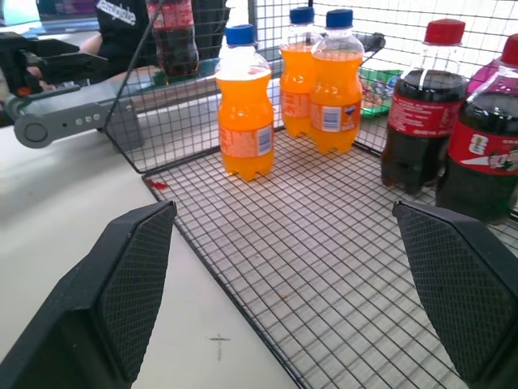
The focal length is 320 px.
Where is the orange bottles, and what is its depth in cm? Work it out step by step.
Location: (245, 113)
Opposite edges: (242, 25), (248, 181)
Span in the image = sqrt((248 - 242)^2 + (181 - 25)^2) = 156 px
Real span: about 16.1 cm
Depth = focal length * real span / span in the image = 320 * 16.1 / 156 = 33.0 cm
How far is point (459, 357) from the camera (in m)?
0.071
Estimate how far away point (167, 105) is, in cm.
46.7
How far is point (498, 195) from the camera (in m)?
0.262
